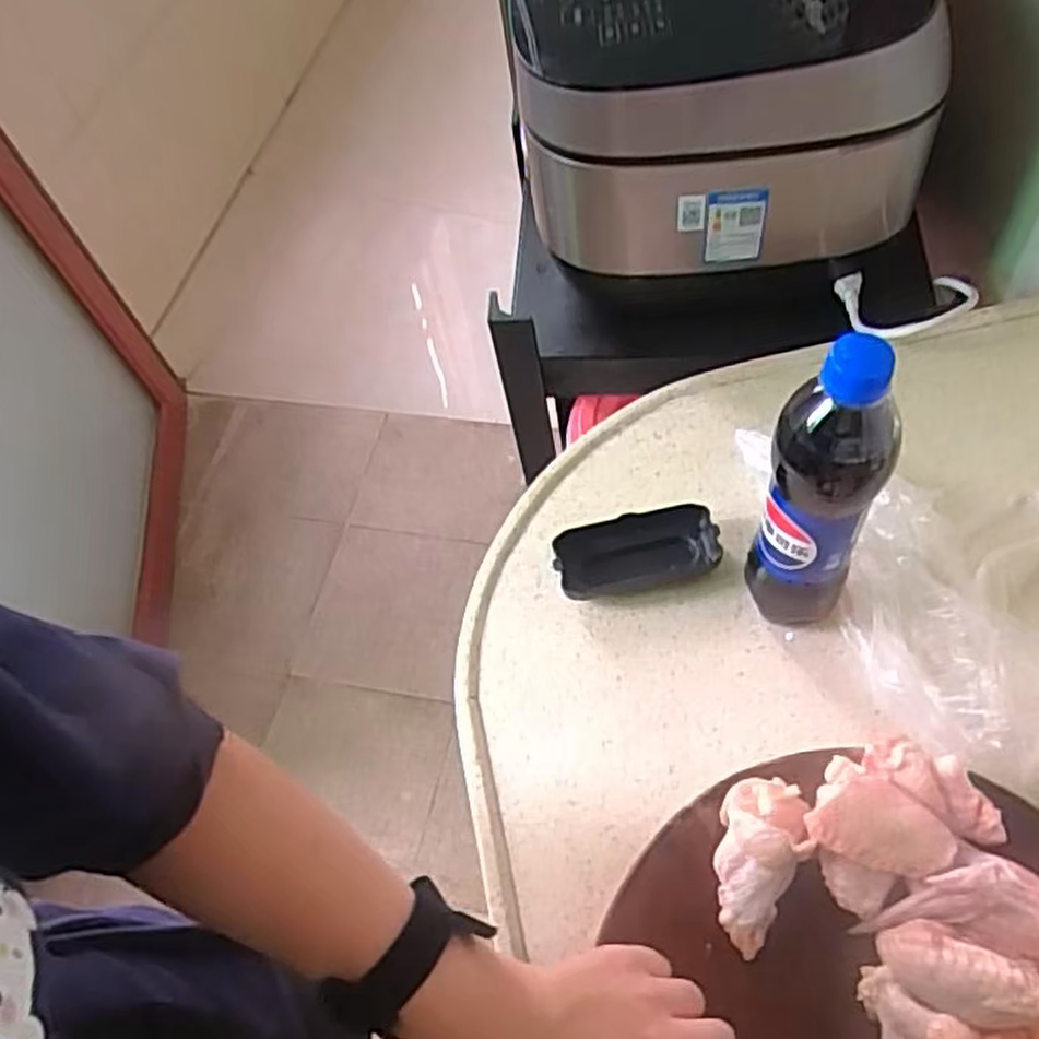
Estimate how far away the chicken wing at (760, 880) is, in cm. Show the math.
Opposite edges: (774, 777), (747, 961)
Physical size ≈ 9.8 cm
Size in pixels = sqrt((774 - 747)^2 + (961 - 777)^2) = 186 px
Focal length ≈ 870 px
Distance from the camera = focal length * physical size / size in pixels = 870 * 9.8 / 186 = 45.8 cm
